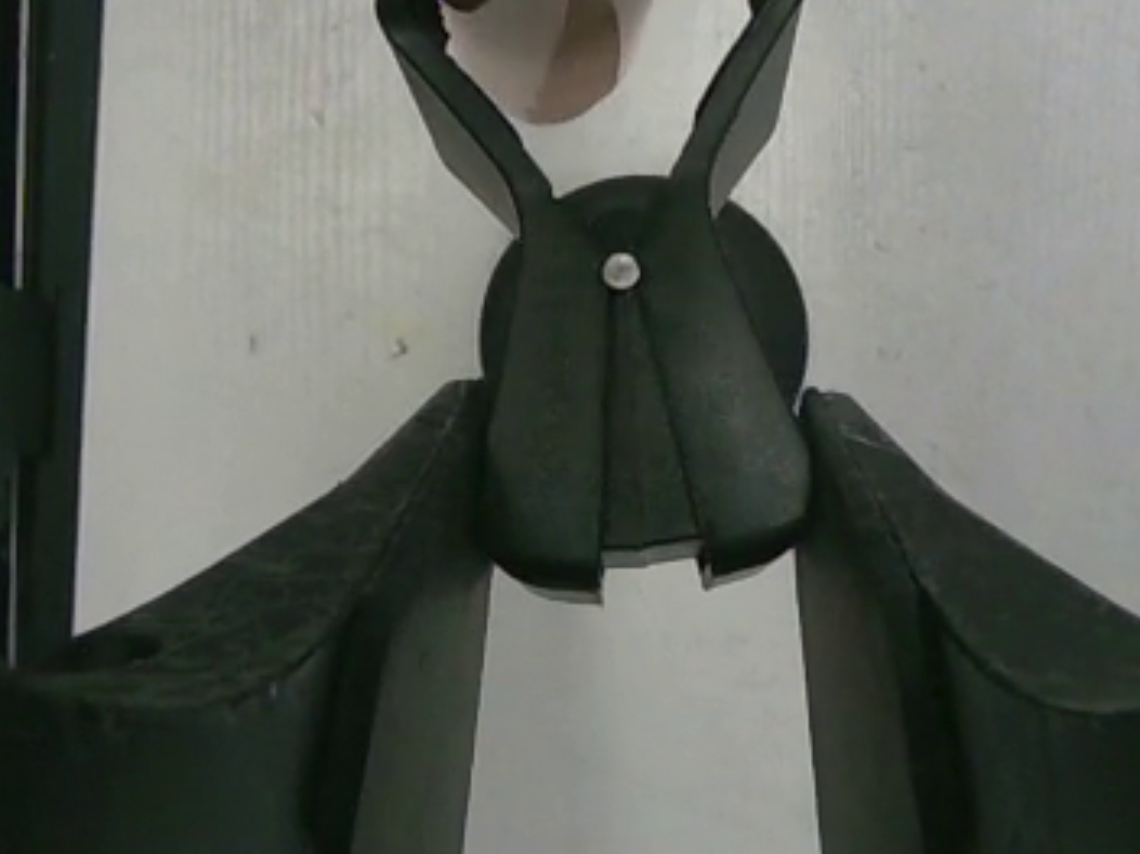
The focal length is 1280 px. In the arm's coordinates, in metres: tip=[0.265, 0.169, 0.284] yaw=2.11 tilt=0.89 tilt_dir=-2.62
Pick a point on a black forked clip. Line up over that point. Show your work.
Black forked clip: at (612, 300)
Going straight down, the gripper lands at: (647, 422)
Offset right in the image ≈ -0.003 m
Offset up in the image ≈ 0.015 m
Image right, in the arm's axes = (cos(yaw), sin(yaw)) = (cos(2.11), sin(2.11)) = (-0.513, 0.858)
Image up, in the arm's axes = (-sin(yaw), cos(yaw)) = (-0.858, -0.513)
Move = offset right * image right + offset up * image up = -0.003 * (-0.513, 0.858) + 0.015 * (-0.858, -0.513) = (-0.011, -0.010) m
Target = tip + move = (0.265, 0.169) + (-0.011, -0.010) = (0.254, 0.159) m
Length of the move = sqrt((-0.011)^2 + (-0.010)^2) = 0.015 m
Already lined up (within 0.02 m)? 0.015 < 0.02, so yes
